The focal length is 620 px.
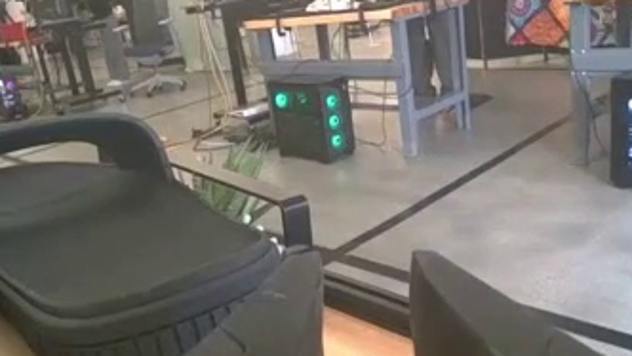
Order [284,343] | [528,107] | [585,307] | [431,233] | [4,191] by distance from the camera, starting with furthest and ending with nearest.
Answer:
[528,107]
[431,233]
[585,307]
[4,191]
[284,343]

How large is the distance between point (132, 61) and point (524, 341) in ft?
16.25

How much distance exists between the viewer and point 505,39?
4409 mm

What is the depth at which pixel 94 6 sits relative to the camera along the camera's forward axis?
15.316 feet

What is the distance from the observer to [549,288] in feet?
6.52

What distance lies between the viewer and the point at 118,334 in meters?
0.17

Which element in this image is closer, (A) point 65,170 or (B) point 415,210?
(A) point 65,170

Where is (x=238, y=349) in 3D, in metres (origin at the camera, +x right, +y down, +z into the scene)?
(-0.009, 0.019, 0.069)

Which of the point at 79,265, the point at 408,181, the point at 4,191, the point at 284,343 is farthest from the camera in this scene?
the point at 408,181

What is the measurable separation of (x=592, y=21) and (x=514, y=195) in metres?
0.84

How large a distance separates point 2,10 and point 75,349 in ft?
16.80

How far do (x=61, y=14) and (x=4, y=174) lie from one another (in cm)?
483.7

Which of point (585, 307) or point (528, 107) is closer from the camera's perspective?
point (585, 307)

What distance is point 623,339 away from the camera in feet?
5.55

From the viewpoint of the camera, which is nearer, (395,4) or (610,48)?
(610,48)

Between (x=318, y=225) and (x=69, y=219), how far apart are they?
250.5 cm

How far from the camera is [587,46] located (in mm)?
2744

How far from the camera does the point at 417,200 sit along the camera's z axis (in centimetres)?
282.1

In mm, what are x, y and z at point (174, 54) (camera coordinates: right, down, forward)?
(-1093, -952, 4683)

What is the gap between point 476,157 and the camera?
324.9cm

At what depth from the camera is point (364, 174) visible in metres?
3.26

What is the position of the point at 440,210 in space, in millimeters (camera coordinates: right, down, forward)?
(550, 144, 2701)

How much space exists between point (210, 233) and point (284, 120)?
11.527 ft
